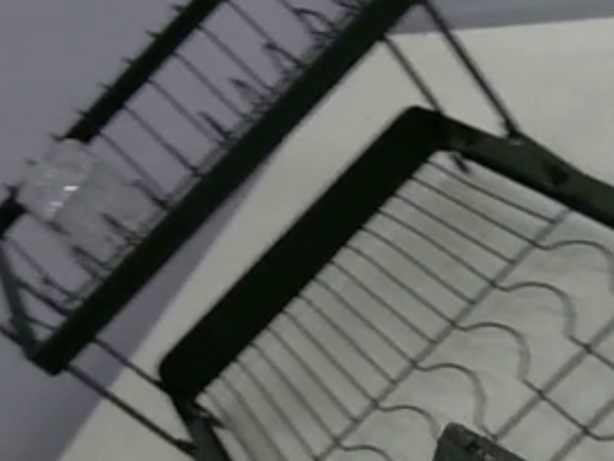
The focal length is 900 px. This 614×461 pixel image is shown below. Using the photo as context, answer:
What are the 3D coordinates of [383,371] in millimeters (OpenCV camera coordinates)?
(49, 93, 590)

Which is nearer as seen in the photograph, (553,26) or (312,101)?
(312,101)

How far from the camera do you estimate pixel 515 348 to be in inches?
21.13

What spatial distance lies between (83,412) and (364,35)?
0.56 meters

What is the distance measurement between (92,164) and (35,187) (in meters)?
0.04

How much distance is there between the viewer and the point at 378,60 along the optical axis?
901 mm

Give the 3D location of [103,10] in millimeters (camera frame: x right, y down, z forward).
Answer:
(-186, -200, 819)

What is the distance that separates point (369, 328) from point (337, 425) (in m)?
0.08

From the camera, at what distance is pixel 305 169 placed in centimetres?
86.1

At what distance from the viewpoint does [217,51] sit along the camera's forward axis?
0.90 metres

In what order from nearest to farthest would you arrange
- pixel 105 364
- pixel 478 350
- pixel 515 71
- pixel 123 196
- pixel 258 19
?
pixel 123 196 < pixel 478 350 < pixel 515 71 < pixel 105 364 < pixel 258 19

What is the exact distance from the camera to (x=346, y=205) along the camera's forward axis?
2.269 feet

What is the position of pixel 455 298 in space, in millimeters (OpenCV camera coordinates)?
(95, 45, 595)

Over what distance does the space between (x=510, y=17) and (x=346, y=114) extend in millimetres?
165

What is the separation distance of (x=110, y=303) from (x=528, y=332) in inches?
10.11

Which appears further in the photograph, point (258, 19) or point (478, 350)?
point (258, 19)

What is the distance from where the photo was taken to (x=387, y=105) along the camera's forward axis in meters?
0.84

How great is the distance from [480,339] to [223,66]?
1.495ft

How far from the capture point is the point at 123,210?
19.13 inches

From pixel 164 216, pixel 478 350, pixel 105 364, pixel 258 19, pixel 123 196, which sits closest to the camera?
pixel 164 216

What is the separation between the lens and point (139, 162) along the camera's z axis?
0.86 m

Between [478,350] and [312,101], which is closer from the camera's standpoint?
[312,101]

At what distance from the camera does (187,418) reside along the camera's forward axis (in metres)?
0.63
